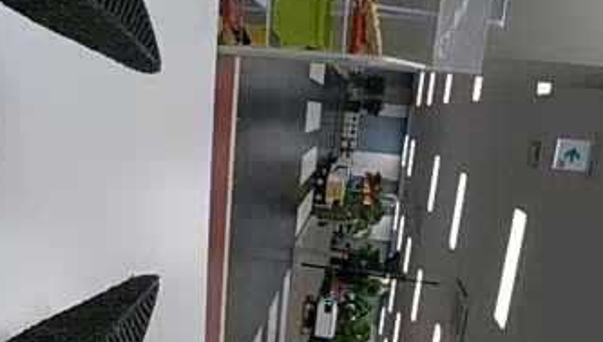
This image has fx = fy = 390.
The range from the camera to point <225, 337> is 11.4 feet.
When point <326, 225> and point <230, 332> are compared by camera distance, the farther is point <326, 225>.
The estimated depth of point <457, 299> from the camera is 17.9 feet.
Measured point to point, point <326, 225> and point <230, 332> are 15.5 feet apart.
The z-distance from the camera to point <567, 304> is 9.5 feet.
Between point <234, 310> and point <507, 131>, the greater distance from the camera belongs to point <507, 131>.
